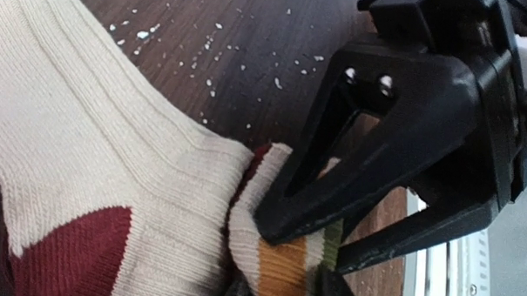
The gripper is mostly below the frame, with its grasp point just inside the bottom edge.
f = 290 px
Say how far the tool tip is from the sock at pixel (118, 187). Roughly is fine.
67 mm.
